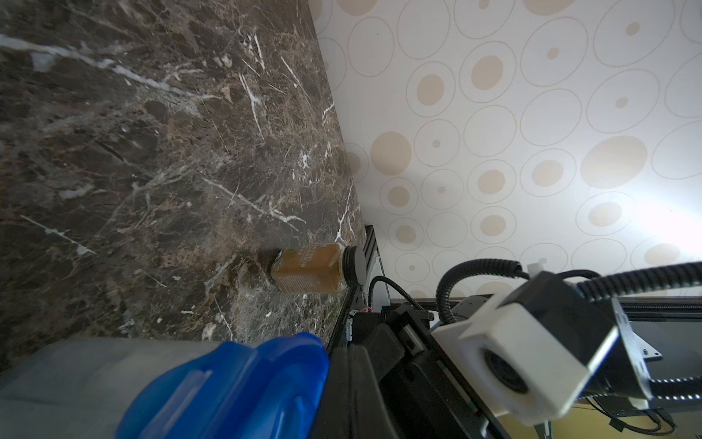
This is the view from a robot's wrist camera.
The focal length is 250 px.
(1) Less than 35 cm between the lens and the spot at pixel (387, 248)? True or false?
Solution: false
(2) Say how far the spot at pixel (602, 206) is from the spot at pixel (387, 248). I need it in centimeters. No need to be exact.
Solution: roughly 51 cm
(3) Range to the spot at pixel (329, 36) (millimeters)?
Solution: roughly 551 mm
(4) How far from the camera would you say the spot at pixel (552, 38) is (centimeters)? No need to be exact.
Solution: roughly 46 cm
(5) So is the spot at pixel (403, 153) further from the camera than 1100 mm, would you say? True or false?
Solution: false
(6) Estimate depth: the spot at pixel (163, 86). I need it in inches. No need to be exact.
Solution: roughly 8 in
